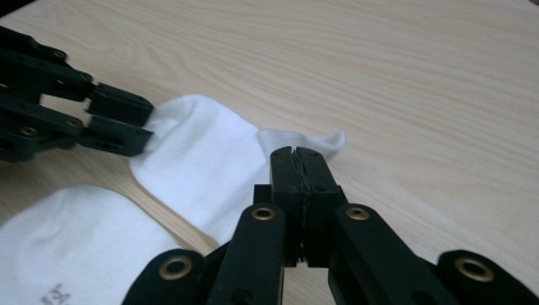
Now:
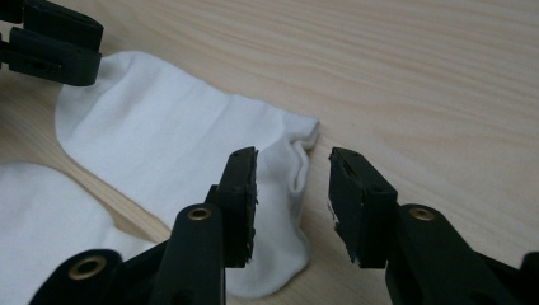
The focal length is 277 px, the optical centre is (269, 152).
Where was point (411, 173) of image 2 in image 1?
[423, 213]
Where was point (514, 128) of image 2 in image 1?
[506, 180]
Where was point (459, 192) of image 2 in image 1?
[463, 230]
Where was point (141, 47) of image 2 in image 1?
[190, 91]
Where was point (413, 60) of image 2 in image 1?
[423, 118]
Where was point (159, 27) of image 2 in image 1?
[205, 74]
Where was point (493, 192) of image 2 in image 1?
[491, 232]
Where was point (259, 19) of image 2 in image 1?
[292, 74]
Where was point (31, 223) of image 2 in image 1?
[99, 238]
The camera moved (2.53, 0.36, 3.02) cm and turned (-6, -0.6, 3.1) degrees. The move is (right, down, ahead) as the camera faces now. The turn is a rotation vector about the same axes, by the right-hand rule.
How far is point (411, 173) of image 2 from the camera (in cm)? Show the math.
Same point in image 1: (423, 213)
Lens distortion: small
Corrected for the turn = (423, 213) rotated by (6, 0.6, -3.1) degrees = (427, 175)
Shift in x = 427 - 411 = 16 px
Pixels from centre = 427 - 269 = 158 px
Depth = (focal length · move right - pixels from centre · move ahead) / shift = (277 · 2.53 - 158 · 3.02) / 16 = (700.81 - 477.16) / 16 = 223.65 / 16 = 14.0 cm
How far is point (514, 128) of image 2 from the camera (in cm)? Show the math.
Same point in image 1: (506, 180)
Lens distortion: small
Corrected for the turn = (506, 180) rotated by (6, 0.6, -3.1) degrees = (511, 138)
Shift in y = 138 - 128 = 10 px
Pixels from centre = 138 - 152 = -14 px
Depth = (focal length · move down - pixels from centre · move ahead) / shift = (277 · 0.36 - (-14) · 3.02) / 10 = (99.72 - (-42.28)) / 10 = 142 / 10 = 14.2 cm
